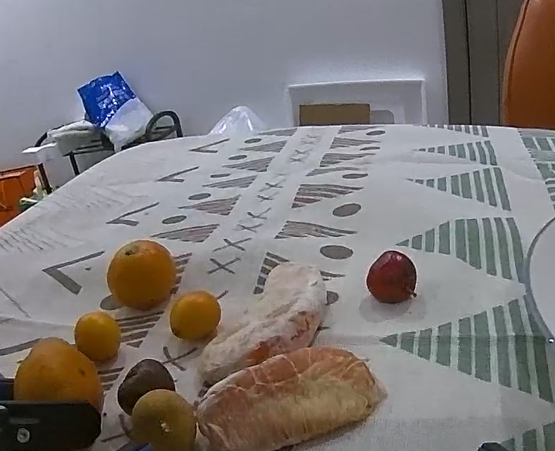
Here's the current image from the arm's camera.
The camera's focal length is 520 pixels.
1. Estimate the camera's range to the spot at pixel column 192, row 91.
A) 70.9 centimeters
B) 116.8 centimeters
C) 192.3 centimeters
C) 192.3 centimeters
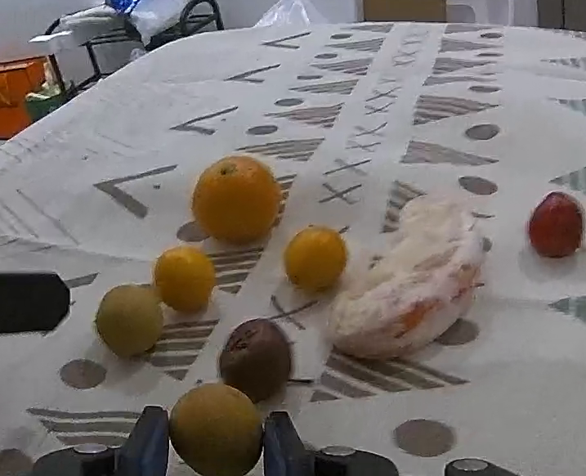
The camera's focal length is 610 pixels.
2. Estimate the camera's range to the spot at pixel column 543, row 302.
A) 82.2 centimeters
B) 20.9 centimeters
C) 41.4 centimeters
B) 20.9 centimeters
